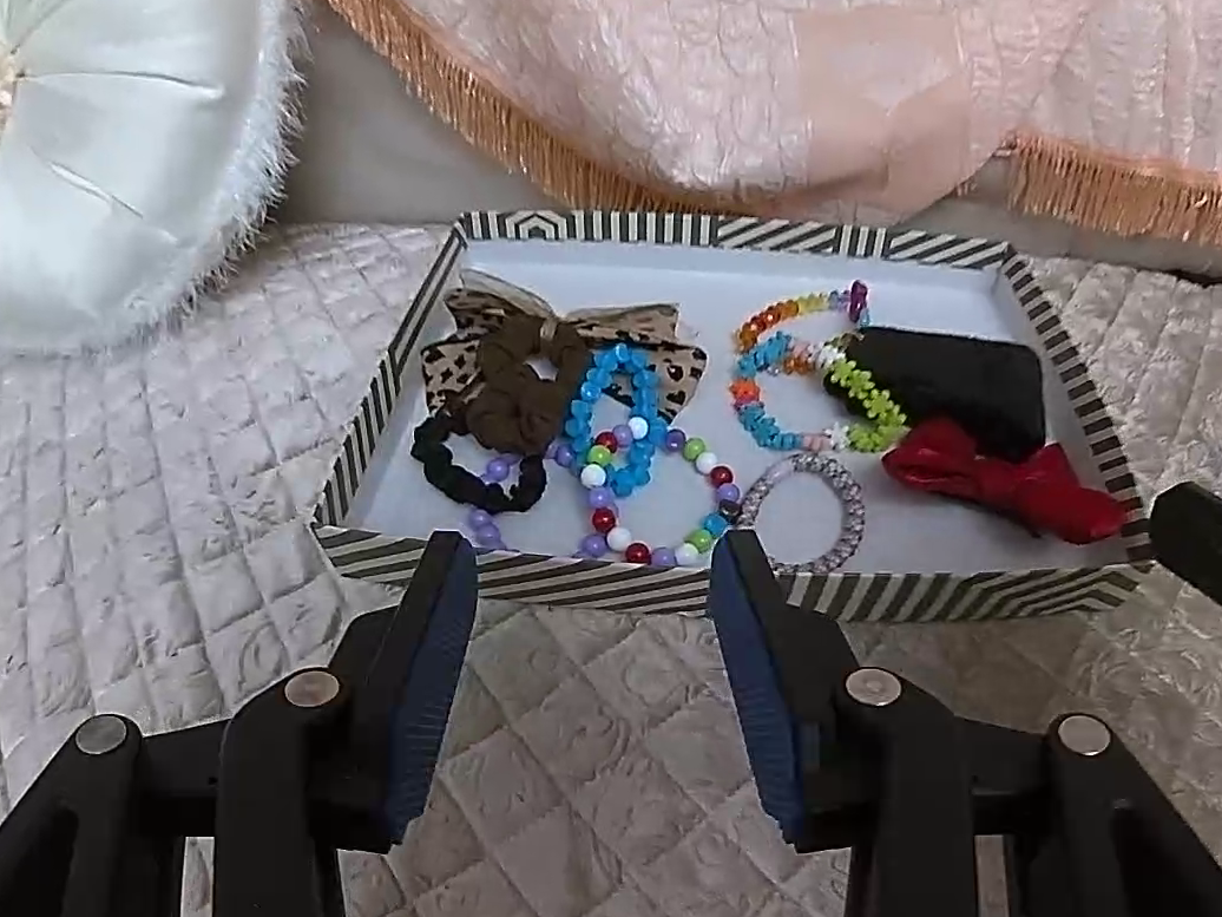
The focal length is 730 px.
Q: Edge to edge, how wide is the brown scrunchie? Measure in mm.
A: 43
Q: Depth check: which is nearer the camera, the brown scrunchie or the striped tray?
A: striped tray
